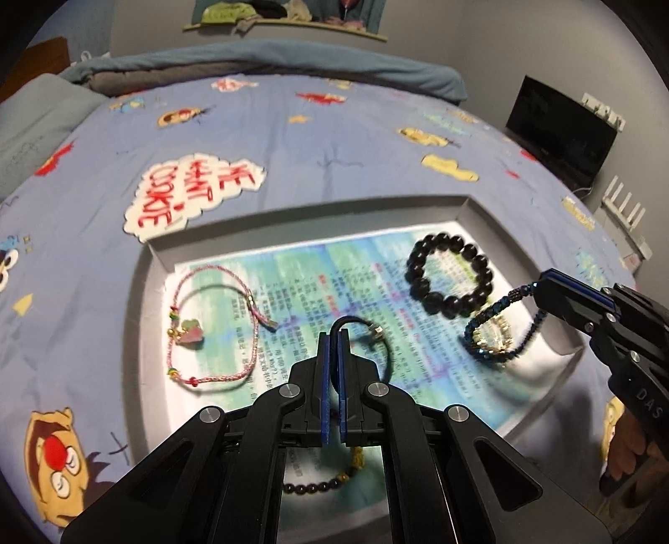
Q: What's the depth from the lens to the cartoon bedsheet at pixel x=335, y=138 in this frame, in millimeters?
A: 354 millimeters
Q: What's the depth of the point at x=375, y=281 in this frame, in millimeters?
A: 188 millimeters
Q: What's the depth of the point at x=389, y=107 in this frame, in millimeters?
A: 570 millimeters
